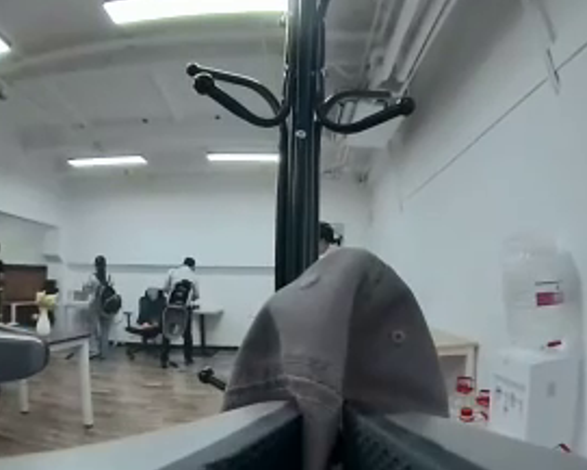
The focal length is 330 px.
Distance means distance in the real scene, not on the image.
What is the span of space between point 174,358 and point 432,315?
417.0 centimetres

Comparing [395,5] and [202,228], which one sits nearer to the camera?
[395,5]

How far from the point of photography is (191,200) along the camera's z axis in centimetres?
573.0

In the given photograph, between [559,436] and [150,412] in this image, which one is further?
[150,412]

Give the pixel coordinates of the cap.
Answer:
(341,334)

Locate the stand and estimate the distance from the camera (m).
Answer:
(308, 94), 0.393 m

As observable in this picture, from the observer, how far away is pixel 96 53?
3174 millimetres

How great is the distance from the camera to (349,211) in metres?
5.742

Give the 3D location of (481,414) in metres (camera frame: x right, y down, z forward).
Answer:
(1.012, 0.988, 1.481)

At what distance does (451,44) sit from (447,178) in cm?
119.9

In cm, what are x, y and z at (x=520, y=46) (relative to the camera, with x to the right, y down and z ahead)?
(131.1, -112.9, 151.7)

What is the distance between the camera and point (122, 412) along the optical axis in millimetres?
2960

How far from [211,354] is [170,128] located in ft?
12.286

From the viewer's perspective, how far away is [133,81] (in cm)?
373.6

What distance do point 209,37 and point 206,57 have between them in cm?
30.9

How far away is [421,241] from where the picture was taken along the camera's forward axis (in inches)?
129.32

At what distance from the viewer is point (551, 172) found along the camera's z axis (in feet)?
4.446

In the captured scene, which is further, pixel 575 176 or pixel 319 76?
pixel 575 176

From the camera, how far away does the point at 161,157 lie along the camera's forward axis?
561.1cm
